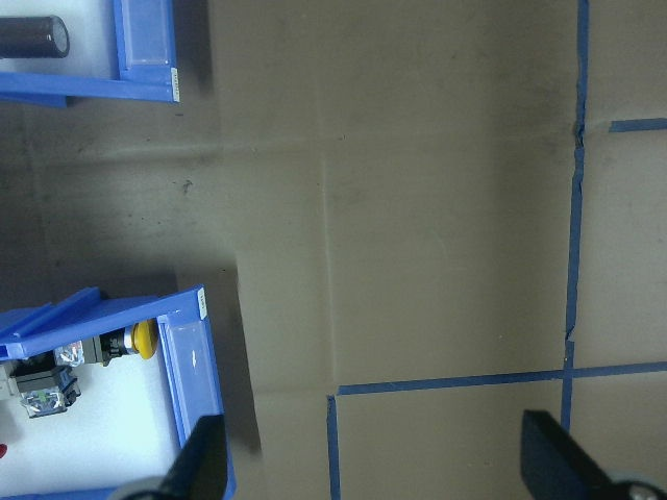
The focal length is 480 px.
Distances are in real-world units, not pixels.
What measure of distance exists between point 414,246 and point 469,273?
2.34 inches

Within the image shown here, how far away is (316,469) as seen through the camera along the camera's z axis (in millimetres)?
491

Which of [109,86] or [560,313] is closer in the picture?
[109,86]

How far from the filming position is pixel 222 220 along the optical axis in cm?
43.4

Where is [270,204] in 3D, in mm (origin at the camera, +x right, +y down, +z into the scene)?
(-60, -40, 432)

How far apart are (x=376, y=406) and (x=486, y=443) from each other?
0.398 feet

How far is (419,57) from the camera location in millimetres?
411

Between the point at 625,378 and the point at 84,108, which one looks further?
the point at 625,378

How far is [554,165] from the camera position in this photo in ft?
1.428

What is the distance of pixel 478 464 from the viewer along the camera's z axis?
0.497 metres

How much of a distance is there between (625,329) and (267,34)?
43.4cm

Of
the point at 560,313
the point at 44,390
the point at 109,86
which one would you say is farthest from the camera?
the point at 560,313

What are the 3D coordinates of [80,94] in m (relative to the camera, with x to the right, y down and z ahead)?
(-0.173, -0.104, 0.324)

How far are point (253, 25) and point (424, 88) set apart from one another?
153 mm

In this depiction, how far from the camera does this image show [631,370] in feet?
1.580

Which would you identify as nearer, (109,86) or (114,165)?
(109,86)

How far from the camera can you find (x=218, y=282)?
0.445 metres

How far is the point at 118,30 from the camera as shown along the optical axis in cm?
34.2

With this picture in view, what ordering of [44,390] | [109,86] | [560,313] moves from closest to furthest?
[109,86] → [44,390] → [560,313]

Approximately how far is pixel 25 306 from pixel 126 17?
27.7 centimetres

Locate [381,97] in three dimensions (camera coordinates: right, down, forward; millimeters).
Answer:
(38, -131, 417)

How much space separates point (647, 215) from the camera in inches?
17.66

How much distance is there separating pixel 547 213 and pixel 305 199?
0.223 m
